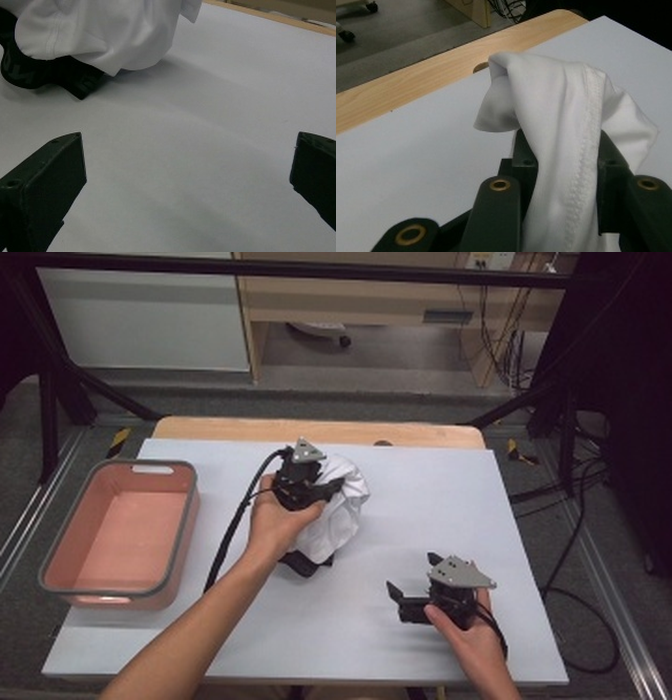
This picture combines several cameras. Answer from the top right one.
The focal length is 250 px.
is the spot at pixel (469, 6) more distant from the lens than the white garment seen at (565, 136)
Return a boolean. true
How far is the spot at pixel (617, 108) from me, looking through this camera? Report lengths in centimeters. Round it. It's roughly 12 cm from the lens.
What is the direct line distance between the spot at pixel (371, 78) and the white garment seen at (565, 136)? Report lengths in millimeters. Approximately 1424 mm.
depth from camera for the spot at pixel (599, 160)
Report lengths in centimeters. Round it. Close to 8 cm.
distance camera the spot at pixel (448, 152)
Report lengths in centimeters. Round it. 27 cm or so.
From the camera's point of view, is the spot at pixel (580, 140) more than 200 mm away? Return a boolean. false
